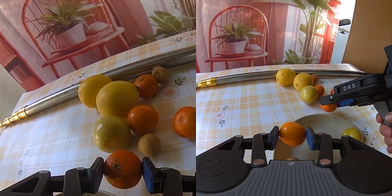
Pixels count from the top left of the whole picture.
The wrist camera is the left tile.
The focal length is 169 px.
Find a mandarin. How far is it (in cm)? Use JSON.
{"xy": [123, 169], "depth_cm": 12.1}
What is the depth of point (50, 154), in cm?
27.9
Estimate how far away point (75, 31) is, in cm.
63.1
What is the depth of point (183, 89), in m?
0.236
